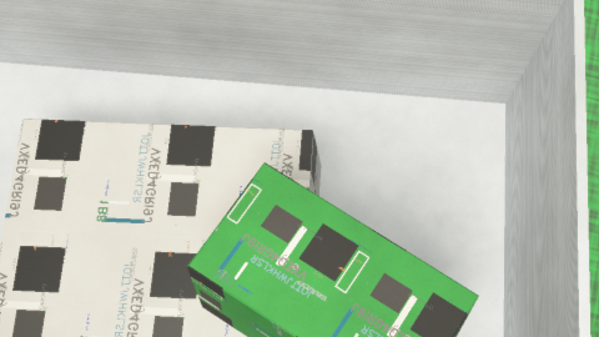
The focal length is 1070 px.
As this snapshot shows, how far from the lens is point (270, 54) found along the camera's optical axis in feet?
2.095

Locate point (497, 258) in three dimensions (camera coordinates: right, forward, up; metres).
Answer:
(0.121, 0.653, -0.056)

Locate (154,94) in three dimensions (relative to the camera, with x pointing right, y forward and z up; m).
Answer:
(-0.091, 0.680, 0.047)

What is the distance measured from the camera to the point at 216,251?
0.493 m

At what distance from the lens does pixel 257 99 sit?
2.234 feet

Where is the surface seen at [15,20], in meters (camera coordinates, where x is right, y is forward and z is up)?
(-0.162, 0.622, 0.085)

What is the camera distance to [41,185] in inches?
23.43

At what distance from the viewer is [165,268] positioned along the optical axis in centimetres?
57.4

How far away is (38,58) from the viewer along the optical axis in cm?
67.2

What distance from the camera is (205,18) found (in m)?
0.598

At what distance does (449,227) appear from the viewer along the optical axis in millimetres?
658

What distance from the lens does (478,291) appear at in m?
0.647
